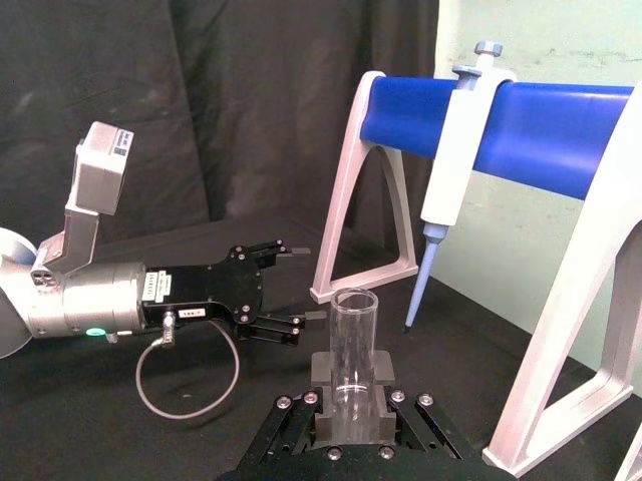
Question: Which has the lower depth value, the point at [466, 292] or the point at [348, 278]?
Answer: The point at [348, 278]

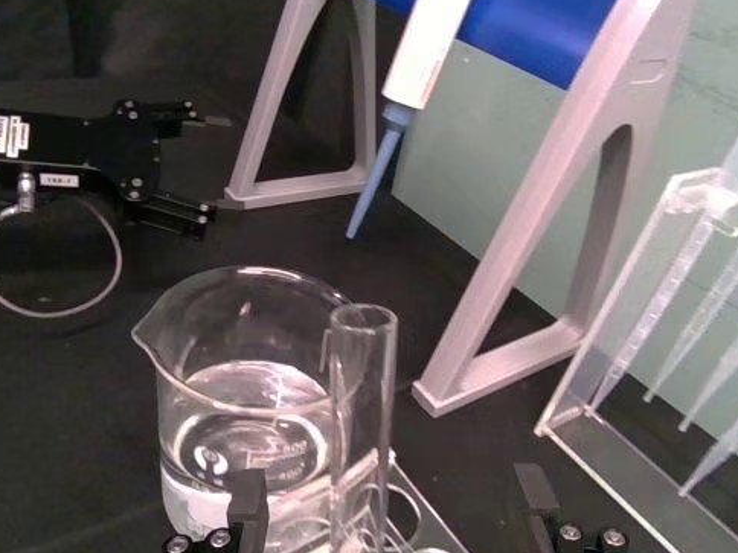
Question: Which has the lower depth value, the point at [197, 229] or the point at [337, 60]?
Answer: The point at [197, 229]

